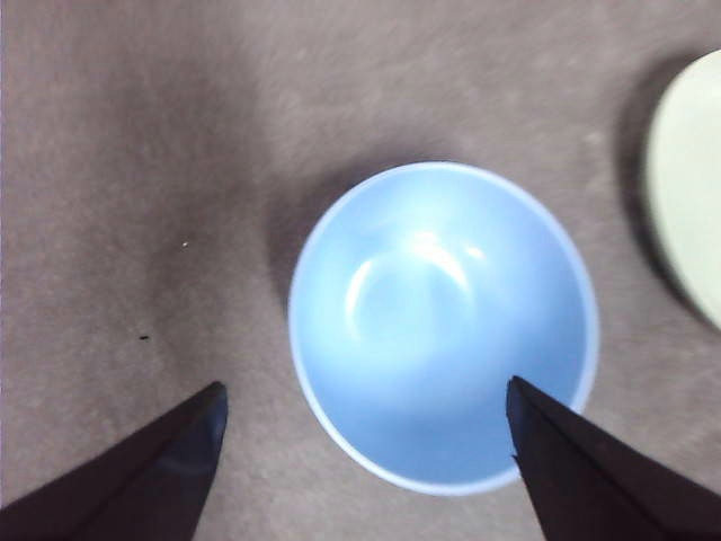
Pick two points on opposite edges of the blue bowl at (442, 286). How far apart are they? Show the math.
Actual size ≈ 13.7 cm
Edges: (333, 438), (545, 211)
Apparent size = √((545 - 333)² + (438 - 211)²) = 311 px
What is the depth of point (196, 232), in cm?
25.0
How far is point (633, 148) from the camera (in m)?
0.320
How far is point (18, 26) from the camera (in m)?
0.244
